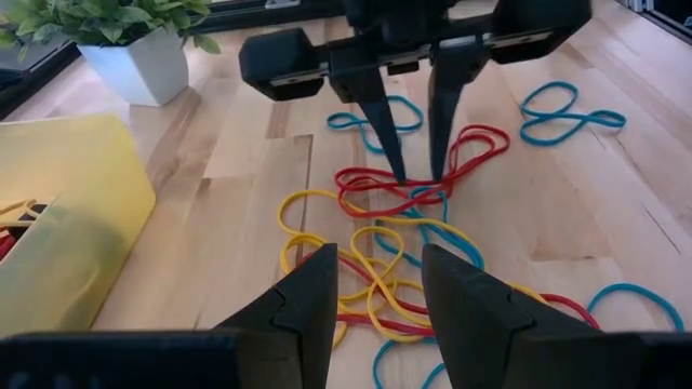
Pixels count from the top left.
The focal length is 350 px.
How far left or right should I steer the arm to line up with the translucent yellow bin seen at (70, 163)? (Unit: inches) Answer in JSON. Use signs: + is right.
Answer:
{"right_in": -8.5}
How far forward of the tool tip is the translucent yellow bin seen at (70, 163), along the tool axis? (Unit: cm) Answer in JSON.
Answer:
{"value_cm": 15.0}
